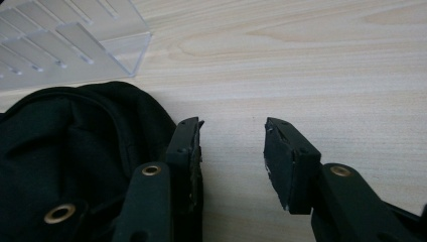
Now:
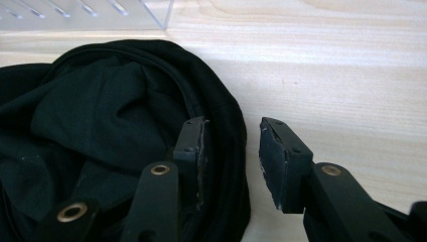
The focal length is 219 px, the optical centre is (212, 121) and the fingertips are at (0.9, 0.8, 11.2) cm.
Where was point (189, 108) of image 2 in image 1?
[122, 149]
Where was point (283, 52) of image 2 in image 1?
[253, 88]
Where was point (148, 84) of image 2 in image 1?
[73, 121]
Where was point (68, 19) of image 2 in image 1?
[42, 73]
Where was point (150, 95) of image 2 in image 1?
[70, 133]
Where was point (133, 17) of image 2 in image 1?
[101, 67]
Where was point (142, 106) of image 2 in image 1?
[53, 147]
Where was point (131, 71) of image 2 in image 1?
[55, 107]
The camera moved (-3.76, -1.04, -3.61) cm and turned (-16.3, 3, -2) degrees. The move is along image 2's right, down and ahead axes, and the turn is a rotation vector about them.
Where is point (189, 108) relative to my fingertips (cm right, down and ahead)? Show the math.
Match in image 1: (122, 149)
Lens distortion: small
With the camera's turn undone = (122, 149) rotated by (16.3, -3, 2) degrees = (108, 83)
Shift in x = 108 - 189 = -81 px
Pixels from centre = 108 - 212 = -104 px
Depth = (focal length * move right - pixels from centre * move ahead) / shift = (219 * (-3.76) - (-104) * (-3.61)) / (-81) = (-823.44 - 375.44) / (-81) = -1198.88 / (-81) = 14.8 cm
Right of the camera = (x - centre x) * depth / focal length = (189 - 212) * 14.8 / 219 = -1.6 cm
Down from the camera = (y - centre y) * depth / focal length = (108 - 121) * 14.8 / 219 = -0.9 cm
From the fingertips = (right, down, depth) - fingertips = (-1.6, -0.9, 14.8) - (0.9, 0.8, 11.2) = (-2.5, -1.7, 3.6) cm
Between the fingers? no
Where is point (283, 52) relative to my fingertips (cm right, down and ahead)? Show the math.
Match in image 1: (253, 88)
Lens distortion: small
With the camera's turn undone = (253, 88) rotated by (16.3, -3, 2) degrees = (247, 22)
Shift in x = 247 - 283 = -36 px
Pixels from centre = 247 - 212 = 35 px
Depth = (focal length * move right - pixels from centre * move ahead) / shift = (219 * (-3.76) - 35 * (-3.61)) / (-36) = (-823.44 - (-126.35)) / (-36) = -697.09 / (-36) = 19.4 cm
Right of the camera = (x - centre x) * depth / focal length = (283 - 212) * 19.4 / 219 = 6.3 cm
Down from the camera = (y - centre y) * depth / focal length = (52 - 121) * 19.4 / 219 = -6.1 cm
From the fingertips = (right, down, depth) - fingertips = (6.3, -6.1, 19.4) - (0.9, 0.8, 11.2) = (5.4, -6.9, 8.2) cm
Between the fingers? no
